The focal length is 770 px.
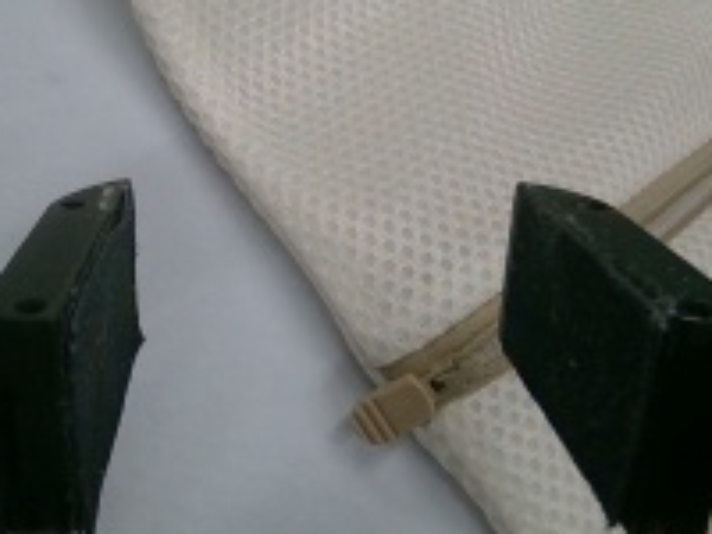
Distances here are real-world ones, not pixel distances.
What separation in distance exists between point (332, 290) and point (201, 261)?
0.030 m

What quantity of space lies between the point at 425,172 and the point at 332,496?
81mm

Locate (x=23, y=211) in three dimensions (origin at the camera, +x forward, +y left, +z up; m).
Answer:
(0.143, 0.065, 0.011)

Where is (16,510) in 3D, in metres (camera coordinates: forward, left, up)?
(0.075, 0.035, -0.025)

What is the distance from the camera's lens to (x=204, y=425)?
148mm

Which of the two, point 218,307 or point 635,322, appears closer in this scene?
point 635,322

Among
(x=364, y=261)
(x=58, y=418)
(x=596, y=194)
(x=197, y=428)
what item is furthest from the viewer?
(x=596, y=194)

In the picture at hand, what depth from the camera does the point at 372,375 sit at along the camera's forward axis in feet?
0.555

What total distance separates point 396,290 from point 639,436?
0.100 m

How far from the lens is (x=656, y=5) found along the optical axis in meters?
0.273

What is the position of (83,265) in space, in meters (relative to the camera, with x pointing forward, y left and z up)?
(0.081, 0.030, 0.000)

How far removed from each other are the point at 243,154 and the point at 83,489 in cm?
10.6

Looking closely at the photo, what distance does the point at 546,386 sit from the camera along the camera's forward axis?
9.7 cm

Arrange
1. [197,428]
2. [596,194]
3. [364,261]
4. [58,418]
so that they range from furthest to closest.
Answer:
[596,194], [364,261], [197,428], [58,418]

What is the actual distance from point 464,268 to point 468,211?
16 mm

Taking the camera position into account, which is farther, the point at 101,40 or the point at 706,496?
the point at 101,40

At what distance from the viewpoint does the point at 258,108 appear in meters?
0.178

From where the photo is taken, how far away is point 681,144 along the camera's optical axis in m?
0.250

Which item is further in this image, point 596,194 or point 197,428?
point 596,194

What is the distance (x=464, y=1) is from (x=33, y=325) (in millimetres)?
183

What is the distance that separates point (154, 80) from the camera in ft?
0.551

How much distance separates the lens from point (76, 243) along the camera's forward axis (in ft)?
0.277

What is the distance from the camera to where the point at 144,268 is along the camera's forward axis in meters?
0.152
